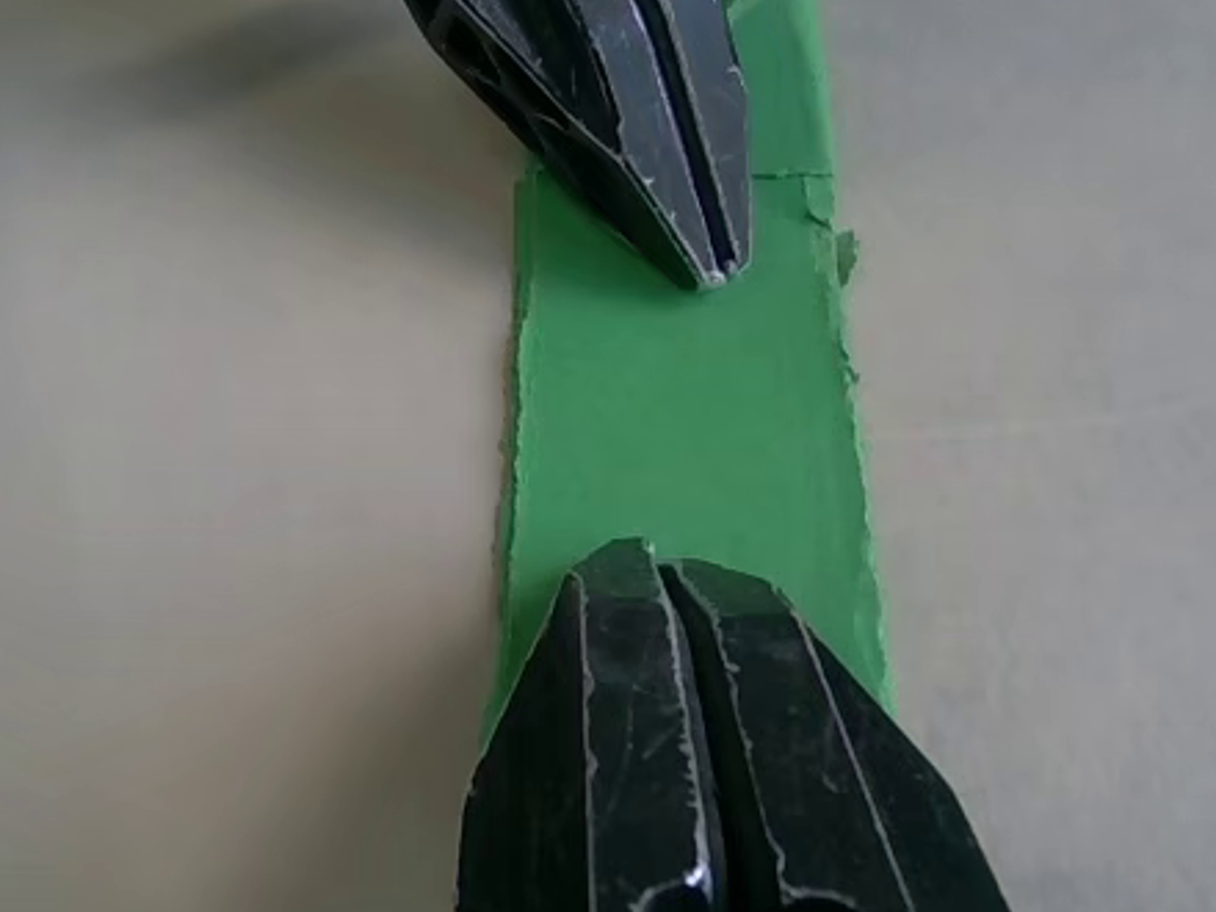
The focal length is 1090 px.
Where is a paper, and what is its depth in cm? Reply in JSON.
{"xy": [689, 424], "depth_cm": 11.8}
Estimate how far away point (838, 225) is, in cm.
13.1
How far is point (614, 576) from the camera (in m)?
0.09
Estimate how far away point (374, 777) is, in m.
0.10
